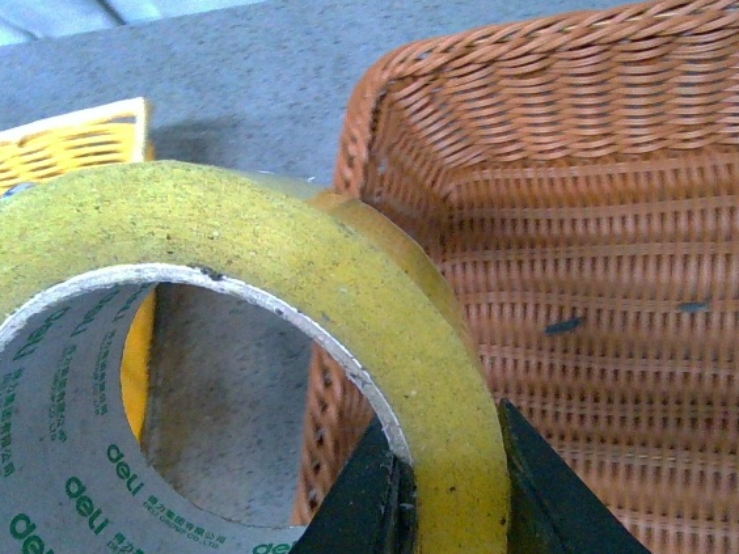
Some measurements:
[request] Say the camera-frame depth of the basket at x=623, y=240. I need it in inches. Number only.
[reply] 9.1
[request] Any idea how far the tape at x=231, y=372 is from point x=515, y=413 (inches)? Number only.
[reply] 9.1
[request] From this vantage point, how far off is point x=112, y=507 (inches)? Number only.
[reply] 4.5
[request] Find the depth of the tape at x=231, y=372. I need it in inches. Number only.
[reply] 11.6
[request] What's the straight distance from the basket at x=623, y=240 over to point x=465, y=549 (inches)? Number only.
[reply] 7.5
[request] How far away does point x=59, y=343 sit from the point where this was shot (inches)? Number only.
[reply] 3.9
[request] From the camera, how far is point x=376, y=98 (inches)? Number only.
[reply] 9.2
